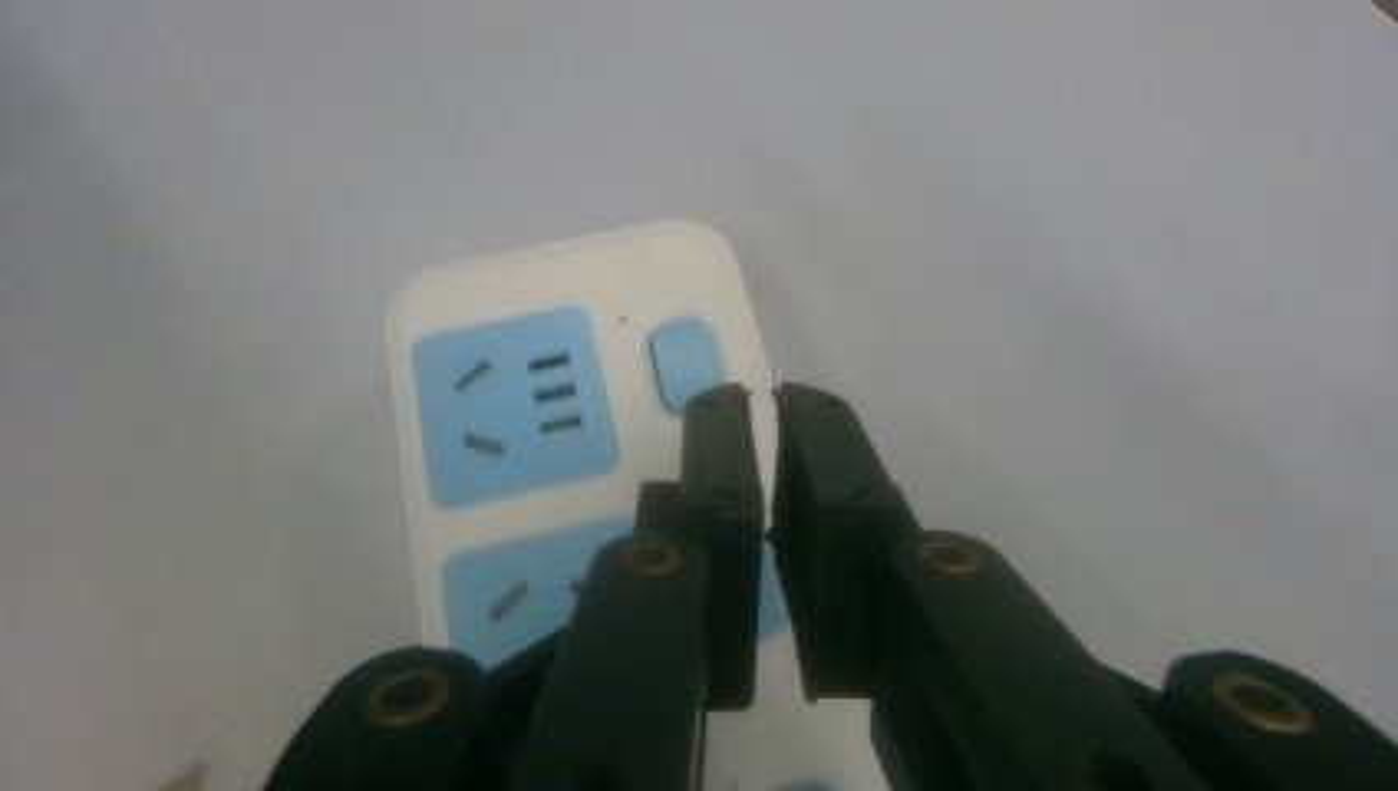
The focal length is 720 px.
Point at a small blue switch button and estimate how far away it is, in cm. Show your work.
Pixel: (687, 360)
Endpoints: (658, 372), (715, 357)
Size in the image = sqrt((715 - 658)^2 + (372 - 357)^2) = 59 px
Real size: about 1.1 cm
Depth = focal length * real size / size in the image = 720 * 1.1 / 59 = 13.4 cm
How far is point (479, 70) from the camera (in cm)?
18.8
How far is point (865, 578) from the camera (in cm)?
7.5
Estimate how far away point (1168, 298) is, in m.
0.178
